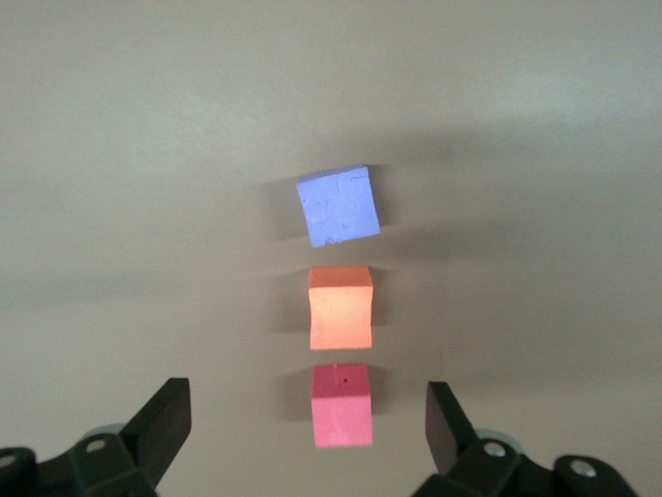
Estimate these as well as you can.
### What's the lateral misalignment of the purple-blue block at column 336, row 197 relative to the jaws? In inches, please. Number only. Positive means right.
0.5

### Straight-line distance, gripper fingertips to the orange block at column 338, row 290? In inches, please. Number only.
8.2

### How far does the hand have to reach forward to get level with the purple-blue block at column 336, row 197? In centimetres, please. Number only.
18.9

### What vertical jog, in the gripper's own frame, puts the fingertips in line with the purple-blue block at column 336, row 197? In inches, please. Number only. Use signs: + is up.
3.7

